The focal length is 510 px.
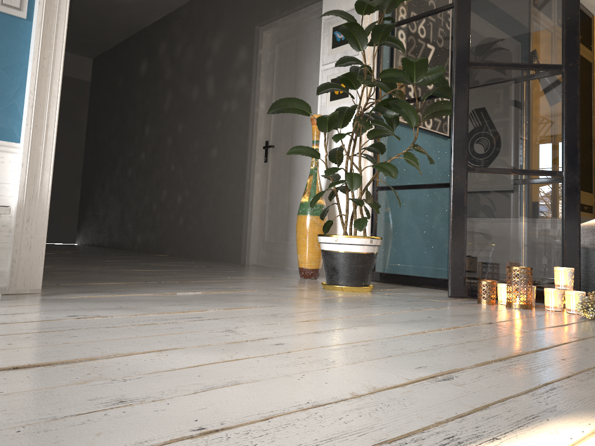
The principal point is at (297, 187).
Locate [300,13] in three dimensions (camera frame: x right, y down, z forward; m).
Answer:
(0.03, -1.56, 4.59)

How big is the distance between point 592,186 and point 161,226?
4572 mm

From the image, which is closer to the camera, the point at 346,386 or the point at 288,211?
the point at 346,386

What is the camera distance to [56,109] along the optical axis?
87.2 inches

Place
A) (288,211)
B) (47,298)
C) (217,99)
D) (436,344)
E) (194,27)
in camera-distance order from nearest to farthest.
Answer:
1. (436,344)
2. (47,298)
3. (288,211)
4. (217,99)
5. (194,27)

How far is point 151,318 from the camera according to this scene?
157cm

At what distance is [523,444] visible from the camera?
2.32 feet

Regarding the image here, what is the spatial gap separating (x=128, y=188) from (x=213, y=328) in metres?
5.74

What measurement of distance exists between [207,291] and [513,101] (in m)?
1.81

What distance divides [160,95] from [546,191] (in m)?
4.95

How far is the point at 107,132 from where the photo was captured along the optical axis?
7.57 m

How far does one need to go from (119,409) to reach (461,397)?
0.57 metres

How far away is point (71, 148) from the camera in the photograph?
809 centimetres

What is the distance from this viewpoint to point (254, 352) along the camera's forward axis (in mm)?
1175

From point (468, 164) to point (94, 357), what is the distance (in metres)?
2.08

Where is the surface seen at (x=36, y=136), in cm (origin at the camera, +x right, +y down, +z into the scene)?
(-109, -21, 215)

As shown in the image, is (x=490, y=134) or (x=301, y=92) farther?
(x=301, y=92)

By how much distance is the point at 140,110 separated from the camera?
267 inches

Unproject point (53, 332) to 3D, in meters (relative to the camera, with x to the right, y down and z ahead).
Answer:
(-0.61, 0.36, 1.29)

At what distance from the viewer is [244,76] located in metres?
5.08

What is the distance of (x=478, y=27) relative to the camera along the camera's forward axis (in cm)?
270

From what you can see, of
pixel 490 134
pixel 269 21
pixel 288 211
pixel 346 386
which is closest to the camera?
pixel 346 386

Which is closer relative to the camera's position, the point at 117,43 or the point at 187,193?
the point at 187,193
